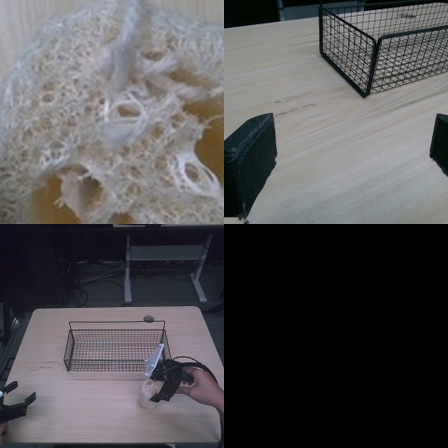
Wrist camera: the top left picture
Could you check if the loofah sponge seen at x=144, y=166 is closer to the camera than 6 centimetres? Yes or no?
No.

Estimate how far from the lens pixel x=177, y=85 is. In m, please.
0.079 metres.

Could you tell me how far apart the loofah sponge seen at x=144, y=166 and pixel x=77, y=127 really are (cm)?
1.3 centimetres.

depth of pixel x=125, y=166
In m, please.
0.078 metres.

